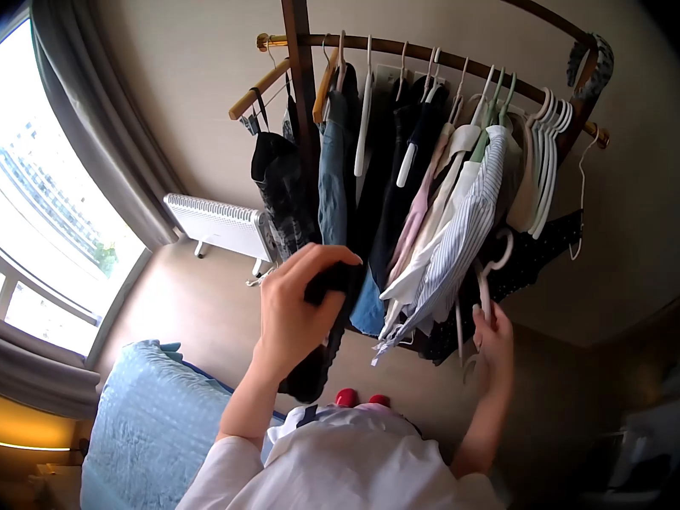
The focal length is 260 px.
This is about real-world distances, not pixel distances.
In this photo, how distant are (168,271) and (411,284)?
1759 mm

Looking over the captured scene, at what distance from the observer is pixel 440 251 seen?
0.424m

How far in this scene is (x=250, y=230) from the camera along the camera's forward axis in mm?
1343

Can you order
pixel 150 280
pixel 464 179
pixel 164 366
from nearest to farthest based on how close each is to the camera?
pixel 464 179, pixel 164 366, pixel 150 280

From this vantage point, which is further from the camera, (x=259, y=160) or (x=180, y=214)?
(x=180, y=214)

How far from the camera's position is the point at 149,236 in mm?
1558

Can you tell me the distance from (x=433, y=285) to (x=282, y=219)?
1.649 ft

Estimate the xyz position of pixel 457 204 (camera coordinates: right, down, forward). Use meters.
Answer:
(0.190, -0.081, 0.388)

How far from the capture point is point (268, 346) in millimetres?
223

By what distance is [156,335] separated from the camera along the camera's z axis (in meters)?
1.393

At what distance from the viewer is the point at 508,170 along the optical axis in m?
0.407

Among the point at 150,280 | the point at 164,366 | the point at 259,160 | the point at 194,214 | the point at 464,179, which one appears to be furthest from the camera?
the point at 150,280

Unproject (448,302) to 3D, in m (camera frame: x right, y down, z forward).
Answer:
(0.265, 0.115, 0.592)

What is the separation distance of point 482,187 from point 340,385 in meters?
1.246

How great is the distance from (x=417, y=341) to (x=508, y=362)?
3.164 ft

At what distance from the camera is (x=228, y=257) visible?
1698 millimetres

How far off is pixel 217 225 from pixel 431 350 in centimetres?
133.6

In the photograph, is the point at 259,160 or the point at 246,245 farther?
the point at 246,245

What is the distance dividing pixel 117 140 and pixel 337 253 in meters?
1.618

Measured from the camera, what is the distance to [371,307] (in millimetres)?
784

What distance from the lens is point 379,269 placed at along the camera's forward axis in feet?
2.035

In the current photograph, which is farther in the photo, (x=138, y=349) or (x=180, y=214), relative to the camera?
(x=180, y=214)

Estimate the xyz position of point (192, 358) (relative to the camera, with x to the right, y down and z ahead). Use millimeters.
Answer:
(-928, 647, 1374)
